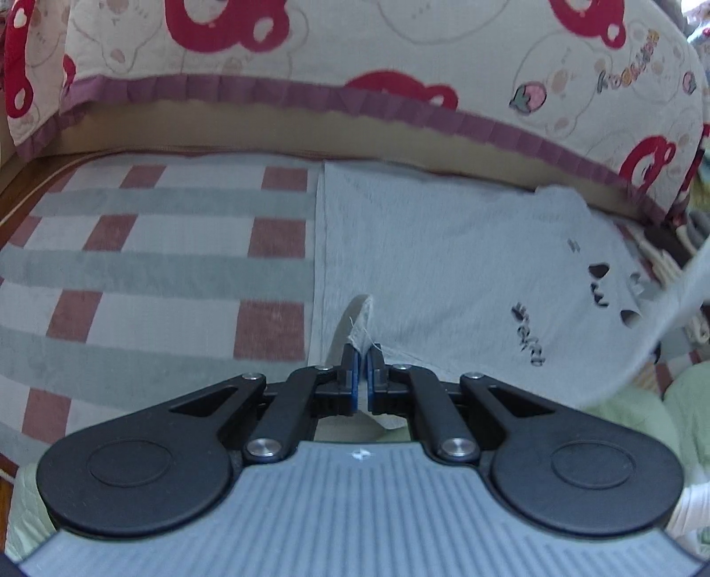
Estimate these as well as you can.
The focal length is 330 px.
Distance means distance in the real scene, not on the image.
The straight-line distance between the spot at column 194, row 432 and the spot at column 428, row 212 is 0.467 meters.
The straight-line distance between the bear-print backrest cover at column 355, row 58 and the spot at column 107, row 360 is 0.515 meters.
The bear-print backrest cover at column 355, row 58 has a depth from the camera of 0.429 meters.
